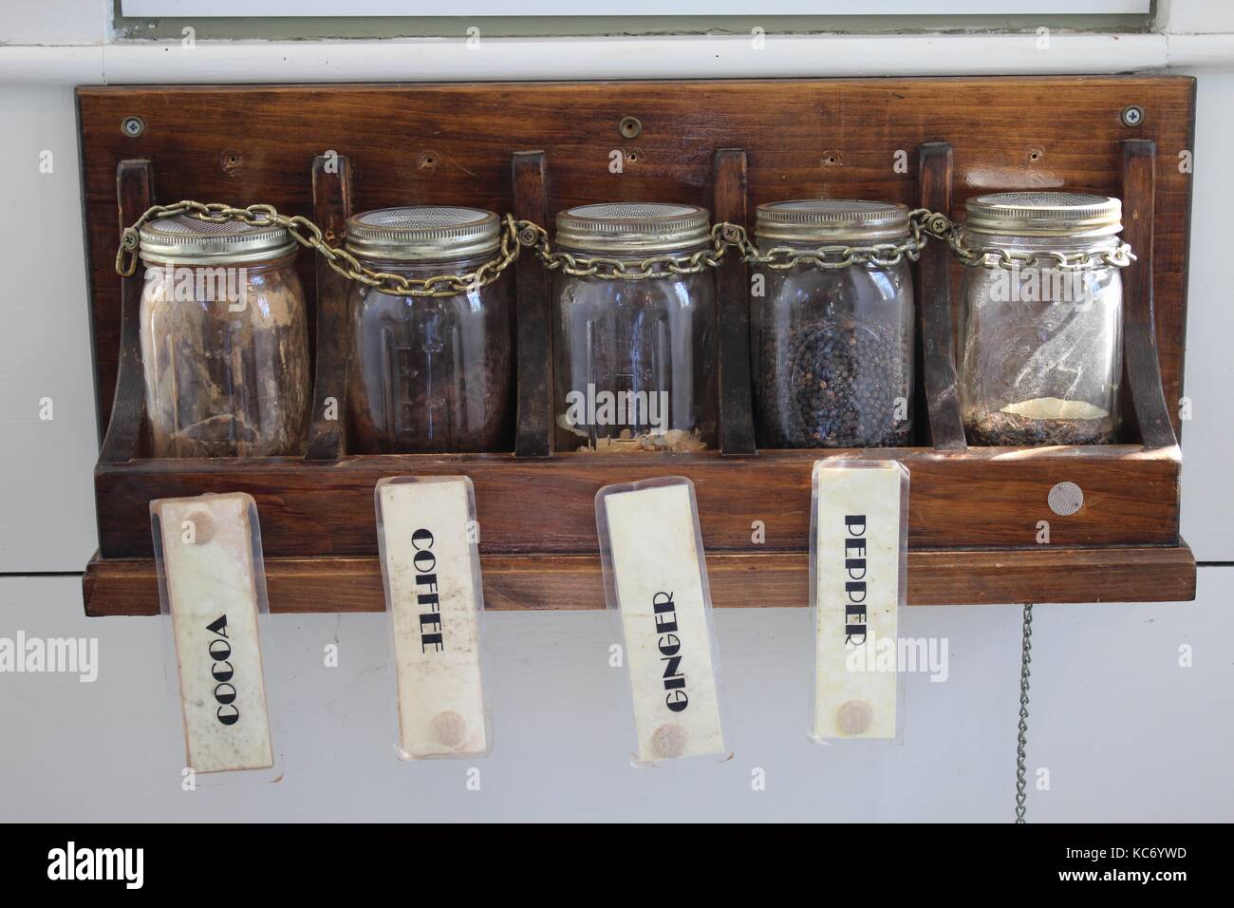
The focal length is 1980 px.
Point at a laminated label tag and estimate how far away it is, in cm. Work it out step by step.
Location: (664, 617)
Opposite edges: (645, 487), (683, 756)
Size in pixels = √((683 - 645)² + (756 - 487)²) = 272 px
Actual size ≈ 13.0 cm
Depth = focal length × actual size / size in pixels = 1980 × 13.0 / 272 = 94.6 cm
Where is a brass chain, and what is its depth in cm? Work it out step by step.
Location: (627, 267)
Opposite edges: (123, 245), (1131, 259)
Size in pixels = √((1131 - 123)² + (259 - 245)²) = 1008 px
Actual size ≈ 48.8 cm
Depth = focal length × actual size / size in pixels = 1980 × 48.8 / 1008 = 95.9 cm
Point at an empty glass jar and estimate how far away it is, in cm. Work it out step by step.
Location: (1040, 319)
Opposite edges: (1037, 443), (1045, 193)
Size in pixels = √((1045 - 1037)² + (443 - 193)²) = 250 px
Actual size ≈ 12.1 cm
Depth = focal length × actual size / size in pixels = 1980 × 12.1 / 250 = 95.8 cm
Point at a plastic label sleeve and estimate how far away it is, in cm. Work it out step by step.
Location: (433, 613)
Opposite edges: (420, 480), (445, 754)
Size in pixels = √((445 - 420)² + (754 - 480)²) = 275 px
Actual size ≈ 13.1 cm
Depth = focal length × actual size / size in pixels = 1980 × 13.1 / 275 = 94.3 cm
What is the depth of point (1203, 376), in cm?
105.0
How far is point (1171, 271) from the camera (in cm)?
101.9
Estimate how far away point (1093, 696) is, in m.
1.10
